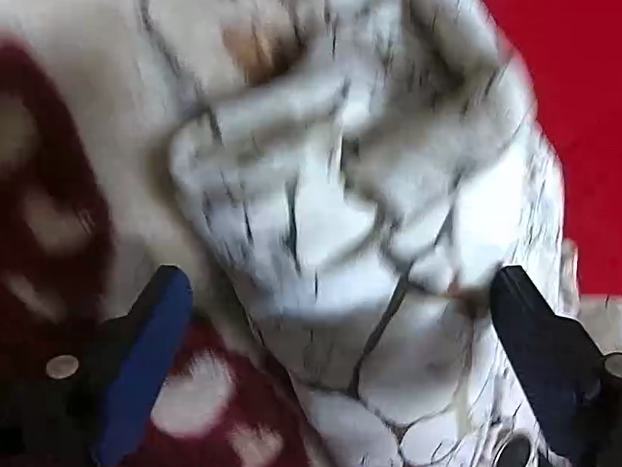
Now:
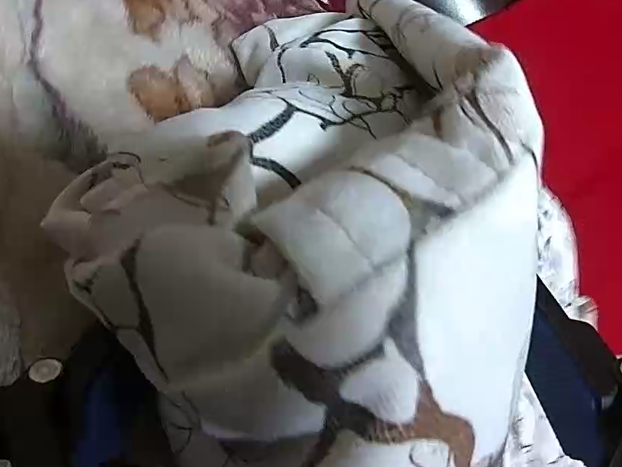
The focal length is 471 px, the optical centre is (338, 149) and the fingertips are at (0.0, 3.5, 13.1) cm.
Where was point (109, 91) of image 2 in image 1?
[209, 46]
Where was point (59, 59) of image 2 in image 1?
[166, 18]
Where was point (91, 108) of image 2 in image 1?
[198, 61]
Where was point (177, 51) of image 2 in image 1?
[251, 8]
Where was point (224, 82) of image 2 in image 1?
[287, 34]
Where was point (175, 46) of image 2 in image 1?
[249, 4]
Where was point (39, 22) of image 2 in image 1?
out of view
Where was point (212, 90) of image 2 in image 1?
[282, 45]
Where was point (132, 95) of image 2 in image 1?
[226, 50]
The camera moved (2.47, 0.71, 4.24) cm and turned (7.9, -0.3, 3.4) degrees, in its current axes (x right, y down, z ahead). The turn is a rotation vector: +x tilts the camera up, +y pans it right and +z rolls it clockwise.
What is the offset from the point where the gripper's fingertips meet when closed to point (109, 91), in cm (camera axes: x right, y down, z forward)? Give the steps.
In image 1: (209, 46)
Lens distortion: too large to triangulate
Estimated depth ≈ 15.1 cm
Right of the camera ≈ -8.1 cm
Down from the camera ≈ -2.0 cm
Offset = (right, down, depth) − fingertips = (-8.1, -2.0, 15.1) − (0.0, 3.5, 13.1) = (-8.1, -5.5, 2.0) cm
Between the fingers? no
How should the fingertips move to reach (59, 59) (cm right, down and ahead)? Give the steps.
In image 1: (166, 18)
Lens distortion: too large to triangulate
Estimated depth ≈ 13.9 cm
Right of the camera ≈ -9.6 cm
Down from the camera ≈ -3.1 cm
Offset = (right, down, depth) − fingertips = (-9.6, -3.1, 13.9) − (0.0, 3.5, 13.1) = (-9.6, -6.6, 0.8) cm
Between the fingers? no
